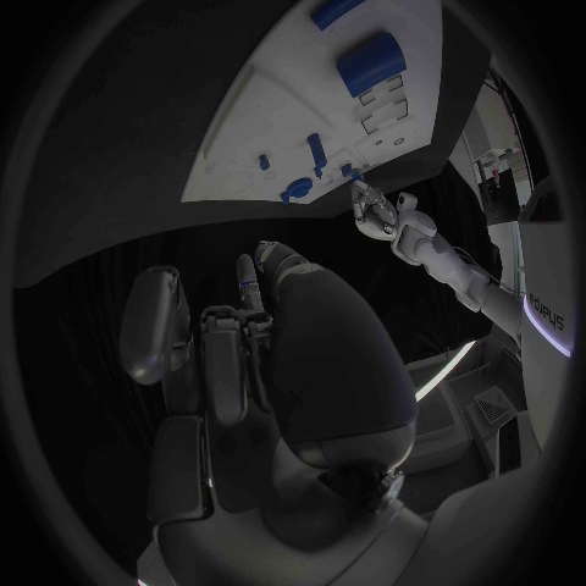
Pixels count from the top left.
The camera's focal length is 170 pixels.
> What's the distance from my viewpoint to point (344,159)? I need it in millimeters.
Point (344,159) lies at roughly 276 millimeters from the camera.
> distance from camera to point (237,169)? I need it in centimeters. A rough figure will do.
The range from the camera to point (237,169) is 22 centimeters.
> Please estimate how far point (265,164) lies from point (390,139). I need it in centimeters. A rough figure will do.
The straight-line distance between point (265,164) and point (390,139) is 24 centimeters.
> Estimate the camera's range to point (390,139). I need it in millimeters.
The camera sees point (390,139) at a depth of 220 millimeters.
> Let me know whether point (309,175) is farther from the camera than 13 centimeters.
yes
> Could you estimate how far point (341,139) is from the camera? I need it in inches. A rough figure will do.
Point (341,139) is at a depth of 8 inches.
